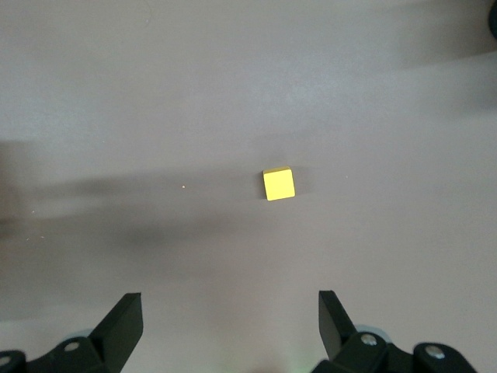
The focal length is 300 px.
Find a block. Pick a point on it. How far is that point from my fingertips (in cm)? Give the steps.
Where the fingertips would meet: pixel (230, 297), depth ≈ 16.4 cm
Block: pixel (278, 184), depth ≈ 53.1 cm
Forward = object depth - fingertip depth = 53.1 - 16.4 = 36.7 cm
Right of the fingertips ≈ 6.0 cm
Down from the fingertips ≈ -6.5 cm
Total distance = sqrt(forward^2 + right^2 + down^2) = sqrt(36.7^2 + 6.0^2 + (-6.5)^2) = 37.8 cm
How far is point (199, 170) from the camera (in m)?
0.577
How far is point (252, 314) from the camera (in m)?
0.636
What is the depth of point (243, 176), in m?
0.576
